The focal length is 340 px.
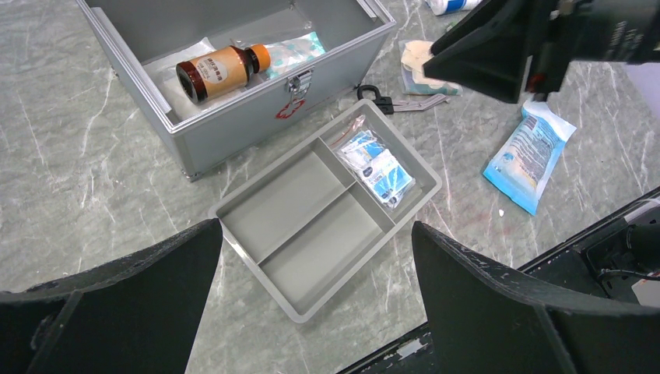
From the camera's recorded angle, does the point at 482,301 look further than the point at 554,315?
Yes

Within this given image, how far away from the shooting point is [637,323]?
0.143 ft

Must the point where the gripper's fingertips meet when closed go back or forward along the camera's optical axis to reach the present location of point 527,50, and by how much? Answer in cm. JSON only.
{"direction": "forward", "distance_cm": 7.1}

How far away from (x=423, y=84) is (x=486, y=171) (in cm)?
15.2

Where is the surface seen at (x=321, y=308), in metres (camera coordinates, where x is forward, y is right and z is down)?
(0.358, -0.009, 0.128)

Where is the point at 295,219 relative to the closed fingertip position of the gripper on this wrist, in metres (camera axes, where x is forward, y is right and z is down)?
(0.229, -0.032, 0.016)

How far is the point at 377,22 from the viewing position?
1.165 feet

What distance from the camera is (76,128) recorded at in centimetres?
35.0

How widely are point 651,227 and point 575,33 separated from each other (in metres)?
0.429

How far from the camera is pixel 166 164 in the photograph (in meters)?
0.362

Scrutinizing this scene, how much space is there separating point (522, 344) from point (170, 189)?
0.357 m

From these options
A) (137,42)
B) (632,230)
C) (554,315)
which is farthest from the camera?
(632,230)

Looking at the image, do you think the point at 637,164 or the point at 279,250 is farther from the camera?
the point at 637,164

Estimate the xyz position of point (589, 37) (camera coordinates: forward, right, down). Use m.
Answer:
(0.201, 0.157, -0.091)

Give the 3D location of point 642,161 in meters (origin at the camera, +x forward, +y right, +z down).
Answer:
(0.563, 0.531, -0.047)

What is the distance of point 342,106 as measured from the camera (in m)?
0.444

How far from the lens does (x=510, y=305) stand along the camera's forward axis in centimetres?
6.9

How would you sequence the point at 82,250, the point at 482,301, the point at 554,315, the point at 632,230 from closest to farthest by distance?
1. the point at 554,315
2. the point at 482,301
3. the point at 82,250
4. the point at 632,230

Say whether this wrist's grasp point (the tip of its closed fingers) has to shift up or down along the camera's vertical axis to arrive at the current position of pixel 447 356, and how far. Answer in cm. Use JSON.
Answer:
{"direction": "down", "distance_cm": 3.5}

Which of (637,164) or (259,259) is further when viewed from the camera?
(637,164)

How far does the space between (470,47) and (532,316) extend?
0.233m

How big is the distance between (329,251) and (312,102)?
6.83 inches

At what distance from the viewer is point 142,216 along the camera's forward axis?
34.1cm

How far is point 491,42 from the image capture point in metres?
0.236

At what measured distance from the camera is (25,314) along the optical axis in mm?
54

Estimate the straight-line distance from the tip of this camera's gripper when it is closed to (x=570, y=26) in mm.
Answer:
192

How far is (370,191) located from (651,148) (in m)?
0.546
